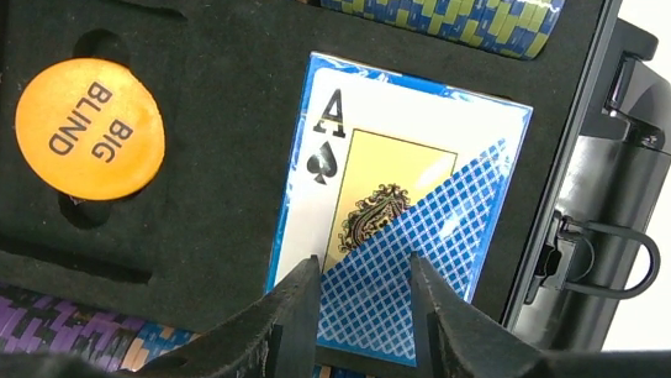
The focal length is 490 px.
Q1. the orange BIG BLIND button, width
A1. Roughly 0.048 meters.

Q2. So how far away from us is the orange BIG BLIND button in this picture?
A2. Roughly 0.168 meters.

